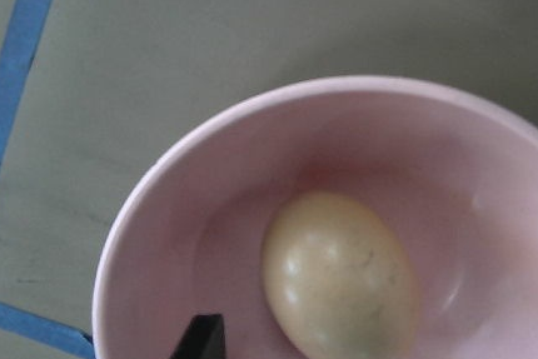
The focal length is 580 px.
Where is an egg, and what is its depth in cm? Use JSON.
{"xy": [339, 279], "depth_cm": 16.8}
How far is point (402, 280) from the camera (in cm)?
17.3
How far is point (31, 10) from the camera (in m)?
0.180
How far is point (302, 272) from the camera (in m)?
0.172
